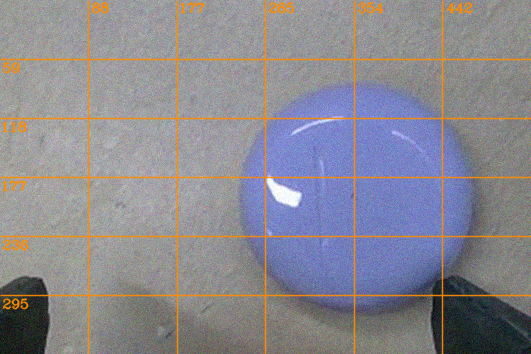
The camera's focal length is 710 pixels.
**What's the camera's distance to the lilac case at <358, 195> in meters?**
About 0.148 m from the camera.

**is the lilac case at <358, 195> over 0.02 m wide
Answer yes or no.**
Yes.

